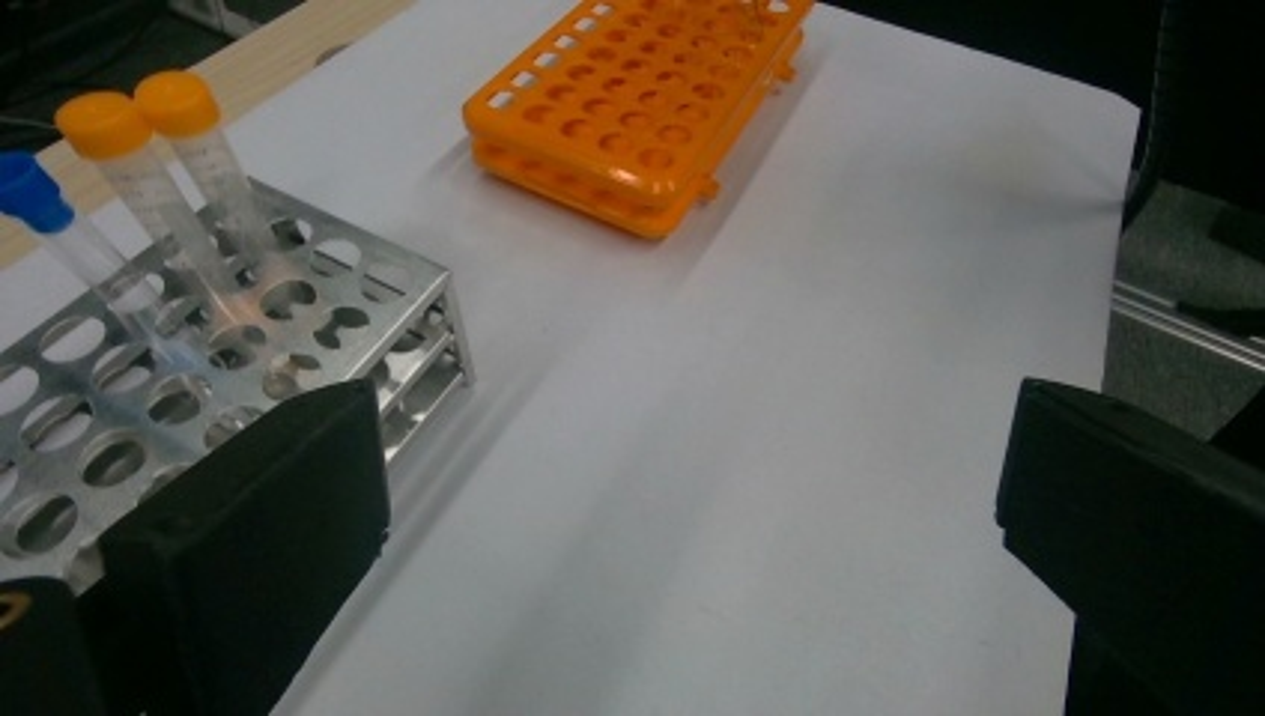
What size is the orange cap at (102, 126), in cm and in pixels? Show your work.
Real size ~ 2.0 cm
Edge pixels: (82, 95), (120, 153)
Apparent size = sqrt((120 - 82)**2 + (153 - 95)**2) = 69 px
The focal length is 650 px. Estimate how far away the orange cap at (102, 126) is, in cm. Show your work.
Distance = focal length * real size / apparent size = 650 * 2.0 / 69 = 18.8 cm
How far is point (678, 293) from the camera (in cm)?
33.6
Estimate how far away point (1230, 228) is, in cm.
137.5
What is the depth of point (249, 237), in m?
0.239
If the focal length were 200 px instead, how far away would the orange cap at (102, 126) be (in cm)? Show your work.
Distance = focal length * real size / apparent size = 200 * 2.0 / 69 = 5.8 cm
